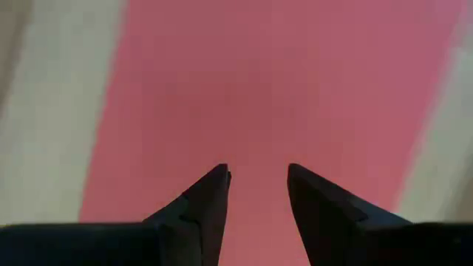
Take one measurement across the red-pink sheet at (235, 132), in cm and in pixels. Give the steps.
Real size ~ 24.3 cm
Opposite edges: (97, 132), (418, 132)
Size in pixels = 418 - 97 = 321 px
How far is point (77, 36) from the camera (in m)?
0.132
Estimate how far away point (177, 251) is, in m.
0.044
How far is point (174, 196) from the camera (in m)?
0.162
